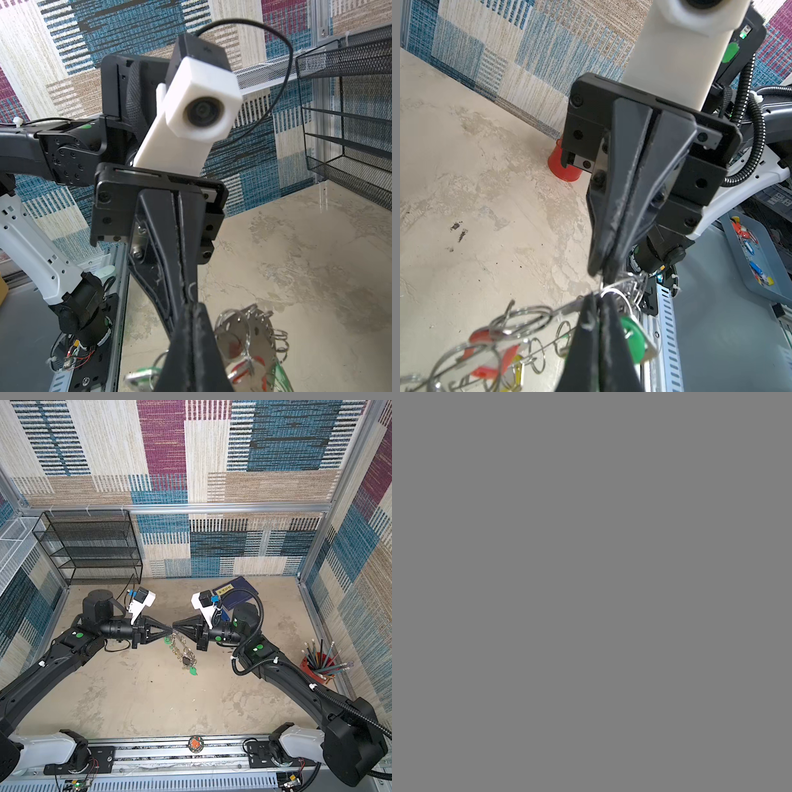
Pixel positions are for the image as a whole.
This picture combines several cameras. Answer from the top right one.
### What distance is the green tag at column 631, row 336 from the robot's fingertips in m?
0.024 meters

